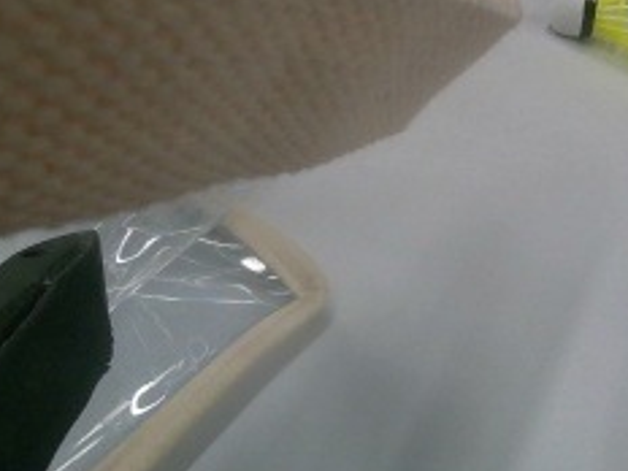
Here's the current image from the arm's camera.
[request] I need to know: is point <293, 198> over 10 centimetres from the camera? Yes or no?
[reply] yes
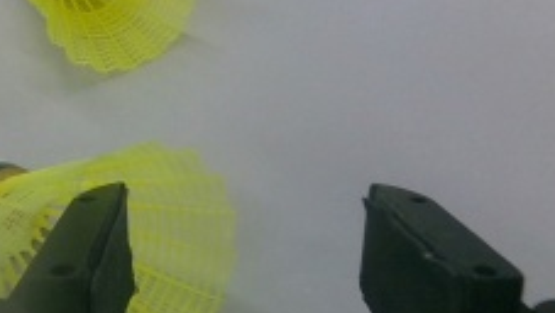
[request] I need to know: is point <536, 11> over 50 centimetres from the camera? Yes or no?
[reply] no
